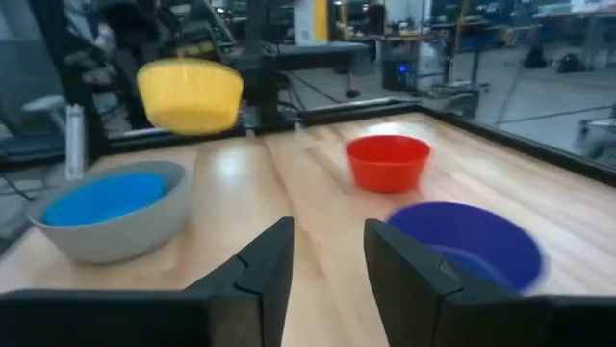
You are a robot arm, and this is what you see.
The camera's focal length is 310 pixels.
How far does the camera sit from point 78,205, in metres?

Estimated at 0.388 metres.

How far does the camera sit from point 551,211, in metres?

Estimated at 0.373 metres.

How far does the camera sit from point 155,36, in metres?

Estimated at 0.379 metres.

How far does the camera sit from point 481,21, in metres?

Estimated at 4.479 metres.

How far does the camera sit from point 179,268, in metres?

Estimated at 0.324 metres.

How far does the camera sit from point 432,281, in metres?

Estimated at 0.063 metres.

